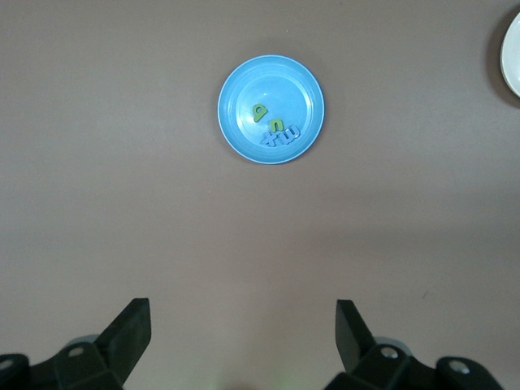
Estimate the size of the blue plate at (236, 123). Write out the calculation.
Real span ≈ 20.0 cm
Opposite edges: (270, 55), (270, 164)
Span in the image = 164 − 55 = 109 px
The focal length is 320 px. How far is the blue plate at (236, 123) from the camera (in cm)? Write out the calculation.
Depth = focal length × real span ÷ span in the image = 320 × 20.0 ÷ 109 = 58.7 cm
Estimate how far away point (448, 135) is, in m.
0.61
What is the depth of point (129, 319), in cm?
12.8
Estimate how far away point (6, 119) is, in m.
0.63
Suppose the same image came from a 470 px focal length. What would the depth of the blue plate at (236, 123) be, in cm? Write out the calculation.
Depth = focal length × real span ÷ span in the image = 470 × 20.0 ÷ 109 = 86.2 cm
